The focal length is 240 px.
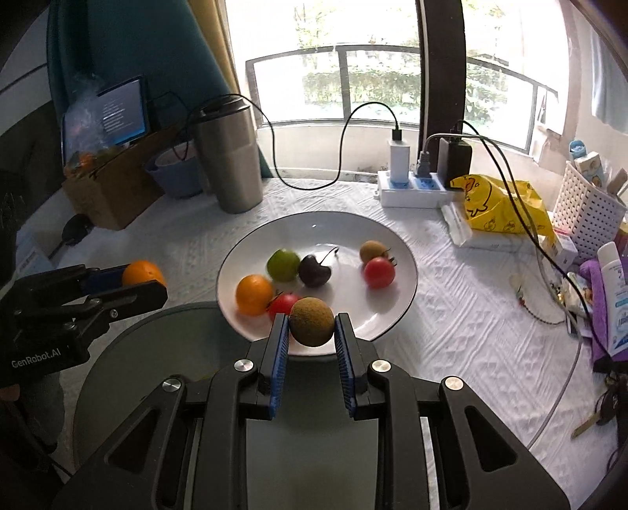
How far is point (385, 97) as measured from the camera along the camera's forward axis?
1.46m

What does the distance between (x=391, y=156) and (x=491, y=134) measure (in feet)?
6.37

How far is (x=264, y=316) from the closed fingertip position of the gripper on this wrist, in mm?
78

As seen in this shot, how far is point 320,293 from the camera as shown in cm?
21.6

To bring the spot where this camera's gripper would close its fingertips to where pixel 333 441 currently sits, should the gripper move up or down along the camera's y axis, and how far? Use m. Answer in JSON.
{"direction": "down", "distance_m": 0.085}

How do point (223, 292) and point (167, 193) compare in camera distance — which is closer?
point (223, 292)

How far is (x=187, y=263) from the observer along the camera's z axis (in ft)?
0.91

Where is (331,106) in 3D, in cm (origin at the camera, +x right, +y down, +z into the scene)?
(16.1, -117.9, 163.2)

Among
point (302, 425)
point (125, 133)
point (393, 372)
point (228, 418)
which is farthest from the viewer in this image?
point (125, 133)

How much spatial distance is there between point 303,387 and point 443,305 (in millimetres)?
140

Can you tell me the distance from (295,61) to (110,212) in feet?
5.85

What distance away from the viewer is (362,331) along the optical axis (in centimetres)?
17.6

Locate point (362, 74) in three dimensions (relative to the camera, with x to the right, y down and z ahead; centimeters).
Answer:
(38.2, -133.2, 136.8)

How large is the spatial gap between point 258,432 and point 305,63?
2.02 meters

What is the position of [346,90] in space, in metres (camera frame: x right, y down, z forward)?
(0.270, -1.252, 1.496)

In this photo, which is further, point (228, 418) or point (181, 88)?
point (181, 88)

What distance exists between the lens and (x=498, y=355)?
144mm

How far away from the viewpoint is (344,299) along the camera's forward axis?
0.21 m

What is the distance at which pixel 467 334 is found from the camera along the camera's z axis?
167mm

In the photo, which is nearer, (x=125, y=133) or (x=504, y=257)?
(x=504, y=257)

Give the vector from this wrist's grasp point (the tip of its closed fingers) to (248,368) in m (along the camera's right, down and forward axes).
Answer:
(-0.023, 0.002, -0.053)

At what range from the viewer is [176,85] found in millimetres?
377

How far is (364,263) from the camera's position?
0.749 feet

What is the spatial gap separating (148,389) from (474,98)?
7.289ft

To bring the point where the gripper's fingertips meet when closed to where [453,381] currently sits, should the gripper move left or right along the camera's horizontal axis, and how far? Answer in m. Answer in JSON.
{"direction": "right", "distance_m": 0.047}

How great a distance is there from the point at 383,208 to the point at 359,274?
0.441ft

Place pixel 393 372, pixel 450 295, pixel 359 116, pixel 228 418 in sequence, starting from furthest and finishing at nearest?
pixel 359 116 > pixel 450 295 > pixel 393 372 > pixel 228 418
